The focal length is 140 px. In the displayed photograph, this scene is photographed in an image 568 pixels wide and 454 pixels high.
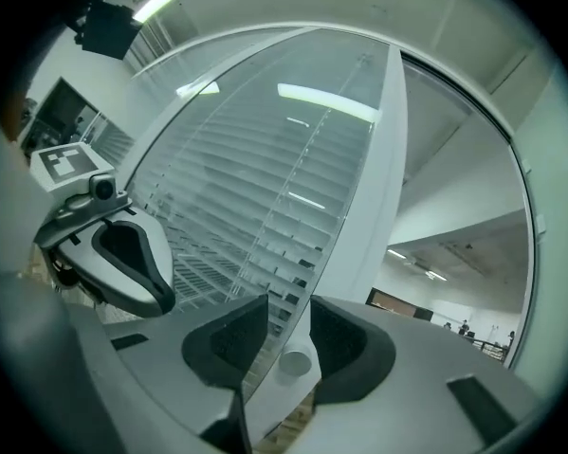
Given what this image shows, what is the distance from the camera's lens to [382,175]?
0.477 feet

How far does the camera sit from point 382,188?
0.467 ft

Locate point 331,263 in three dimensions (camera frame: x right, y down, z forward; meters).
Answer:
(0.046, 0.035, 0.133)

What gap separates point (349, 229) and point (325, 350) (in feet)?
0.356

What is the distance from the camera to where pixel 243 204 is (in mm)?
185

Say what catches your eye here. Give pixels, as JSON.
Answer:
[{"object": "small round knob", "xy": [294, 363]}]

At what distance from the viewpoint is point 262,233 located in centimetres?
17.4

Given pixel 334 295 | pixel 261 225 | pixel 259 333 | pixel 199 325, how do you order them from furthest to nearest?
pixel 261 225 → pixel 334 295 → pixel 259 333 → pixel 199 325

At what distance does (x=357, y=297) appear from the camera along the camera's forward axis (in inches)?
4.83

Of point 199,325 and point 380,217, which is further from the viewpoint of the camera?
point 380,217

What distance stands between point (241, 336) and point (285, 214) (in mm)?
135

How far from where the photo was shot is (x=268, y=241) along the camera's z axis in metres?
0.171

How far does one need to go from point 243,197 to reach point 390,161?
7.86 inches

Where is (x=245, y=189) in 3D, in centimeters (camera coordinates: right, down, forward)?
(-5.3, -5.2, 18.9)

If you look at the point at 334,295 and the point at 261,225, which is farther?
the point at 261,225

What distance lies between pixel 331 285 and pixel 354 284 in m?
0.024

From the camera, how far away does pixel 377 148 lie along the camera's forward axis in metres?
0.153

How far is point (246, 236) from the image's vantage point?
6.91 inches
